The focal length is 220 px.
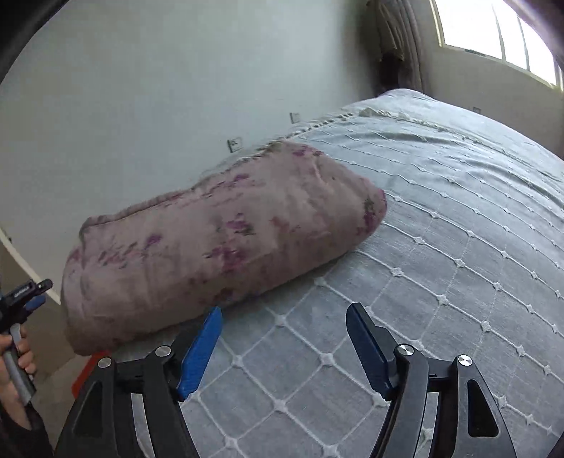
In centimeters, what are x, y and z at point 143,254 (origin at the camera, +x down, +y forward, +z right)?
(3.2, 26.1, -19.1)

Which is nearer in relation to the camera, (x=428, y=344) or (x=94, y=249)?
(x=428, y=344)

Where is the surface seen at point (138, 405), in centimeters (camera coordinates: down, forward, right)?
(23.1, 17.6, -19.8)

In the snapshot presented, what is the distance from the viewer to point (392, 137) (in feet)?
1.793

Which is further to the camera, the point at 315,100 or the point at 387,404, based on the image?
the point at 315,100

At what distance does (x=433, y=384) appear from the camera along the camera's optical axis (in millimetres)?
53

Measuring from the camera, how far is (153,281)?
0.768 feet

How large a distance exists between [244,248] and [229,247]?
0.063 ft

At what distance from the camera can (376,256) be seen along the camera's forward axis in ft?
0.926

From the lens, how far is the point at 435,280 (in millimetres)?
231

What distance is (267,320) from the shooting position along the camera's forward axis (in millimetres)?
250

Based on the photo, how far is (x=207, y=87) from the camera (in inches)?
39.11

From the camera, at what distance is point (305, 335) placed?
0.743 ft

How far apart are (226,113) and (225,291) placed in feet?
3.946

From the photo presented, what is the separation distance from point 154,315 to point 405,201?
0.420 m

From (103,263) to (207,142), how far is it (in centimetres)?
105.3

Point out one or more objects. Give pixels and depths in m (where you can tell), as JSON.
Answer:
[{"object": "grey quilted bed cover", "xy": [462, 248], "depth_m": 0.249}, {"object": "window", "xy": [499, 30]}]
